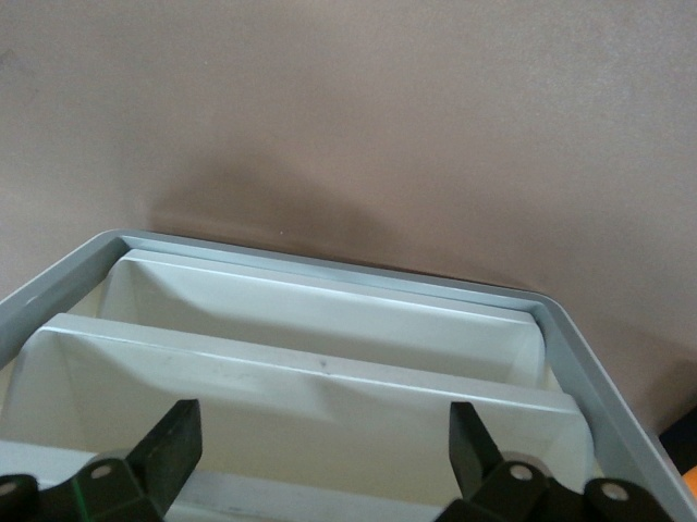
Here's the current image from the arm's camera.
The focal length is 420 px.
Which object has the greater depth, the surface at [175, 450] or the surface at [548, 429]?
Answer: The farther one is the surface at [548, 429].
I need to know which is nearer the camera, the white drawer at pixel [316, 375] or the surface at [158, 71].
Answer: The white drawer at pixel [316, 375], it seems.
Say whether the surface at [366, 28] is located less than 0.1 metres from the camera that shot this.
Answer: no
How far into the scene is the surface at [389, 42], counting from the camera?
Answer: About 0.207 metres from the camera.
